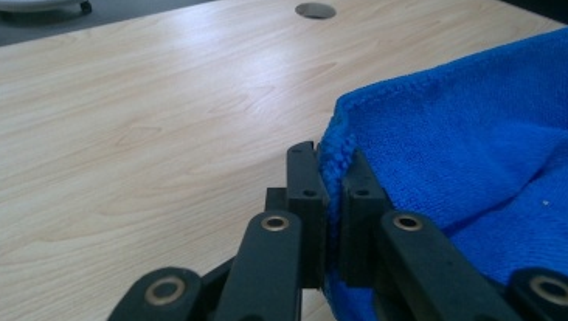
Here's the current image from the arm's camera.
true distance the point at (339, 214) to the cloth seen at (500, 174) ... 13.5cm.
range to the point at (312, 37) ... 35.1cm.
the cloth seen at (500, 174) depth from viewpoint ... 17.6cm.
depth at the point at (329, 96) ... 28.1cm.
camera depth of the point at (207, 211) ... 19.8cm.
